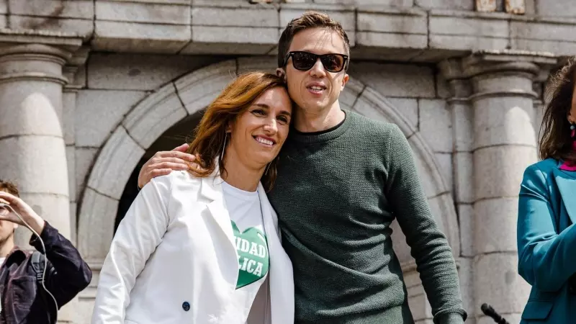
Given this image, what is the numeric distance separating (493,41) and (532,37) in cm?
37

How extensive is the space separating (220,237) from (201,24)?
4721 millimetres

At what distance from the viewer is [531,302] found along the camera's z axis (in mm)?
4418

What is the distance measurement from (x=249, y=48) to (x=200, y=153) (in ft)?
14.8

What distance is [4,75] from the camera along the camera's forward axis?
8.74 m

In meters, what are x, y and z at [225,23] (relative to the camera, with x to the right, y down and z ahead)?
(-0.45, -1.00, 9.09)

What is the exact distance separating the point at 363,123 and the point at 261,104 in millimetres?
402

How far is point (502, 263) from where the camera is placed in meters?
9.48

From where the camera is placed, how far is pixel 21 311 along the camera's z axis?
602 centimetres

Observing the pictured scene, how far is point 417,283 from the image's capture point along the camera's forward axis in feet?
31.8

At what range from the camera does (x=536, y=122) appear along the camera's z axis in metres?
9.98

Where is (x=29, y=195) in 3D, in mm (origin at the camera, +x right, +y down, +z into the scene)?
(-1762, 229, 8594)

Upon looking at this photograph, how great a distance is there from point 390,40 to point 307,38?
4716mm

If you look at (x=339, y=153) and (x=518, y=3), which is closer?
(x=339, y=153)

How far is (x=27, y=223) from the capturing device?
6.02 m

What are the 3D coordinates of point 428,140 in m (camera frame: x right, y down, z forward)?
(1.10, -0.17, 9.86)

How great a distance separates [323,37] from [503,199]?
5.10 metres

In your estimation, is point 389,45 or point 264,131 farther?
point 389,45

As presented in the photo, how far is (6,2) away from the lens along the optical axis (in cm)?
870

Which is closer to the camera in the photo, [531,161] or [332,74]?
[332,74]

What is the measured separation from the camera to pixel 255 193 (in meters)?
4.73
